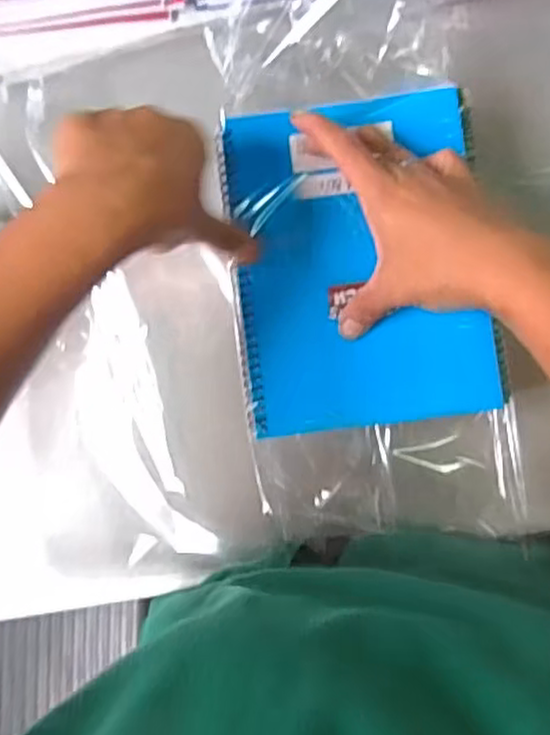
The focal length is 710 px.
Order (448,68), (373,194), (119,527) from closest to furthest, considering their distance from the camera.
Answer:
(373,194) → (448,68) → (119,527)

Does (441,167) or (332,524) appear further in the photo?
(332,524)

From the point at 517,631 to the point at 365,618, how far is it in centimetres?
6.1

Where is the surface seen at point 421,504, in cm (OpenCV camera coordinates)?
(9.9, 8.9, 47.0)

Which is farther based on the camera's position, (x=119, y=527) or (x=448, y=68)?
(x=119, y=527)

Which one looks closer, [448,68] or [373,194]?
[373,194]

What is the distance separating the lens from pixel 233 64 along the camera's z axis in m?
0.473

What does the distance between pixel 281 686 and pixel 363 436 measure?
9.64 inches

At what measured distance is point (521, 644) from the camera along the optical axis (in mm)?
272

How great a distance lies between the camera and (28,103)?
0.501m

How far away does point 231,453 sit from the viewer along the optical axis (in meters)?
0.495

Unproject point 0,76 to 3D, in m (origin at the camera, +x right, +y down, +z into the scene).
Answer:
(-0.194, -0.209, 0.510)

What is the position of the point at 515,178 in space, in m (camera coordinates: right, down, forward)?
(0.170, -0.133, 0.475)

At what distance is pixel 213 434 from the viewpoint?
497mm

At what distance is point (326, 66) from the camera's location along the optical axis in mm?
486

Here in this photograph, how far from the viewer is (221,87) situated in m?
0.480

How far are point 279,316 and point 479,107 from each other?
0.680ft

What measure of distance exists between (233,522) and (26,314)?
9.21 inches

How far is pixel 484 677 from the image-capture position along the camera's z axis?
9.82 inches

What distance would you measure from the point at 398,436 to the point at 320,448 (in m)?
0.053

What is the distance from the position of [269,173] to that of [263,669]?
287 mm

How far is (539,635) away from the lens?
28.0 centimetres

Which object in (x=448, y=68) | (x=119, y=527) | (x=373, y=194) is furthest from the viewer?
(x=119, y=527)
